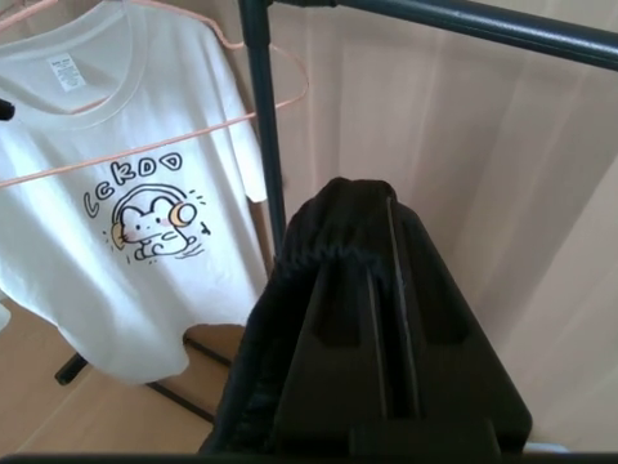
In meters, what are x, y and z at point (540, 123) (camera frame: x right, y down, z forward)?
(0.299, -0.141, 0.516)

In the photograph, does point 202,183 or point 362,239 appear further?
point 202,183

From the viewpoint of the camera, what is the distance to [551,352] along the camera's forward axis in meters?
0.86

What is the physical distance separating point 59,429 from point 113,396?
5.80 inches

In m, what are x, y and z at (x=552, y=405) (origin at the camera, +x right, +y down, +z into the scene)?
(0.625, 0.444, 1.017)

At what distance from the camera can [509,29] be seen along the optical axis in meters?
0.24

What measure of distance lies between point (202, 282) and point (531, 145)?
67.7cm

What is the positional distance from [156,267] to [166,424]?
0.62 meters

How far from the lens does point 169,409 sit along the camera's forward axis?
1.25 meters

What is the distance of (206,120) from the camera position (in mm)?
669

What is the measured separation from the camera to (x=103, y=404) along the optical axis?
1253mm

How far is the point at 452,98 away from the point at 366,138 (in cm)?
17.2

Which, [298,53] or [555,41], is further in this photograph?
[298,53]

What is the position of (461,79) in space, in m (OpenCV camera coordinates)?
(0.200, -0.200, 0.534)

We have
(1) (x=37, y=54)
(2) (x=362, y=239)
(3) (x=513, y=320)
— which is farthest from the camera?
(3) (x=513, y=320)

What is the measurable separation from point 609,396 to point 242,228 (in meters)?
0.87

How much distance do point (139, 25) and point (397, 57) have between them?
0.33 meters

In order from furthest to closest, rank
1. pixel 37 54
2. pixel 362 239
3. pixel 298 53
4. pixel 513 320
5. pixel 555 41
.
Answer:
pixel 513 320
pixel 298 53
pixel 37 54
pixel 555 41
pixel 362 239

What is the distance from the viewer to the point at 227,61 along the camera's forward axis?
650mm

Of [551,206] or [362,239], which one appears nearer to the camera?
[362,239]

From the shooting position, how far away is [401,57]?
0.56 m

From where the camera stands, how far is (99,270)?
0.69 meters

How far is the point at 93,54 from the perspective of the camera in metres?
0.54
